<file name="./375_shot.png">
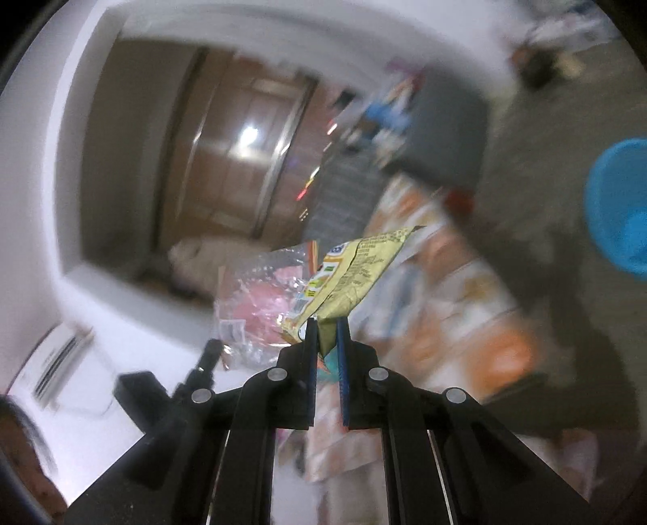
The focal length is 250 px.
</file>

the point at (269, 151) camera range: 2.29 m.
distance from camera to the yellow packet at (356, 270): 0.13 m.
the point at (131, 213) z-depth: 2.12 m.
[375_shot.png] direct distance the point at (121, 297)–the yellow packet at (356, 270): 1.91 m.
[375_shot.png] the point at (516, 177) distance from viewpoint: 0.65 m.
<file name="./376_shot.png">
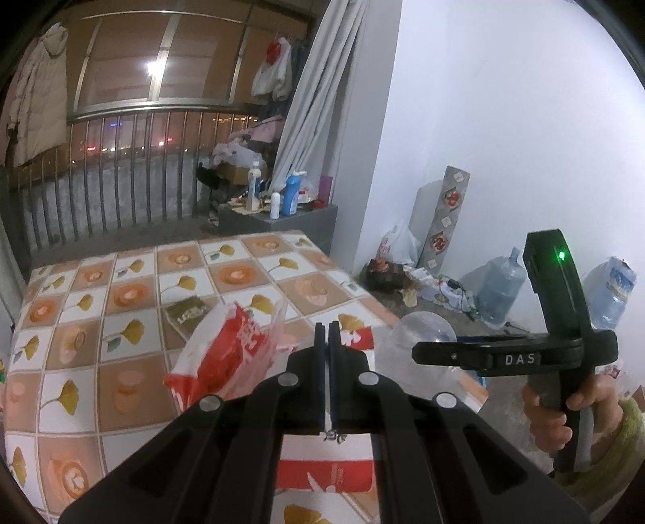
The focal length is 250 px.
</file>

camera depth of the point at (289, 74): 1.38 m.
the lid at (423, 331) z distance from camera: 0.20 m.
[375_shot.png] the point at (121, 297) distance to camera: 1.29 m.
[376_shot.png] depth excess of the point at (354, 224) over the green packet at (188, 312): 1.11 m.
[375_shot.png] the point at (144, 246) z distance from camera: 2.46 m.
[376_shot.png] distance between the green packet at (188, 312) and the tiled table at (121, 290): 0.17 m.
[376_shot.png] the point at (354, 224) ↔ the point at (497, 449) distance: 1.38 m.
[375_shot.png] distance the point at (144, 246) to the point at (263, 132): 2.00 m.
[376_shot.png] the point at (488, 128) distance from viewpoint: 1.10 m.
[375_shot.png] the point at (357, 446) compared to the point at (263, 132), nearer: The point at (357, 446).
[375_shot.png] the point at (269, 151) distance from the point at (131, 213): 1.76 m.
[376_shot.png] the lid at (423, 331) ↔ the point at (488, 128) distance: 1.63 m.
